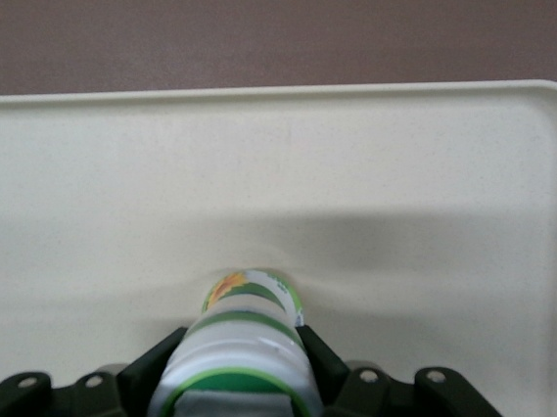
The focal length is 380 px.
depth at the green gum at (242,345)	11 centimeters
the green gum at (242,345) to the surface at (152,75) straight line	14 centimeters
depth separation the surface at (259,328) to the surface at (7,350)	8 centimeters
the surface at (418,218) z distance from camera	20 centimeters
